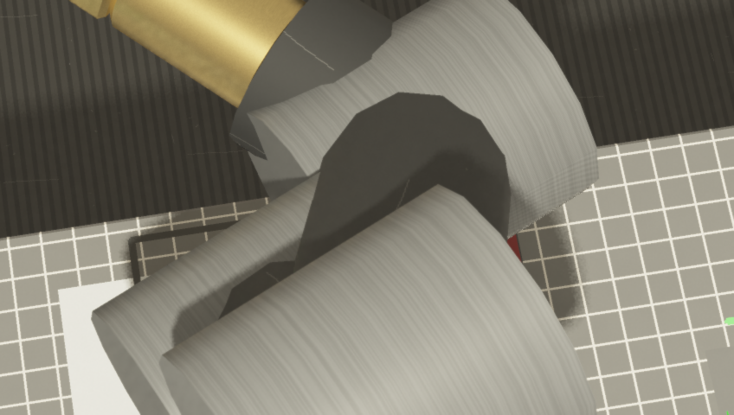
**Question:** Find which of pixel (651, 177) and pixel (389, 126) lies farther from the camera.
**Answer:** pixel (651, 177)

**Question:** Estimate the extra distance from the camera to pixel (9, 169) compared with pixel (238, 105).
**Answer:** approx. 117.2 cm

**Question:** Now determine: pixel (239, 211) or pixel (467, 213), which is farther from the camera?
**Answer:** pixel (239, 211)

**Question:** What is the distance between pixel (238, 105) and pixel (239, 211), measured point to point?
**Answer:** approx. 14.9 cm

